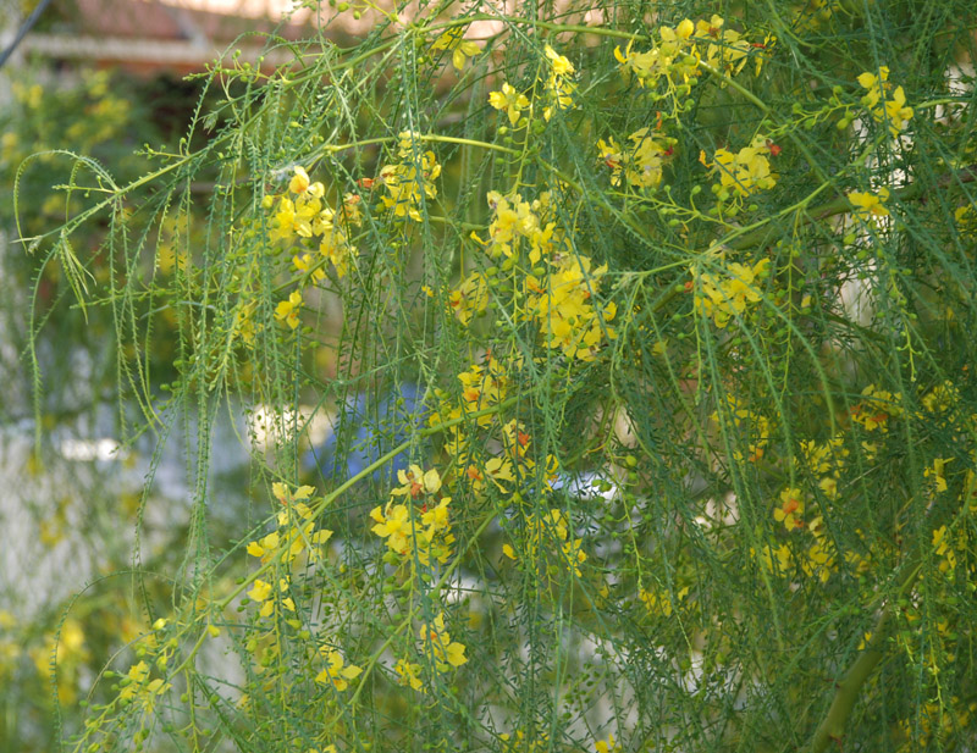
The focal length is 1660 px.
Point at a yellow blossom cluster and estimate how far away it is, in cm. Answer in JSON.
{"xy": [691, 53], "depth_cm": 114.3}
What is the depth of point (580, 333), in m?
1.084
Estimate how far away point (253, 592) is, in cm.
105.8
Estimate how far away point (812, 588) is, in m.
1.312
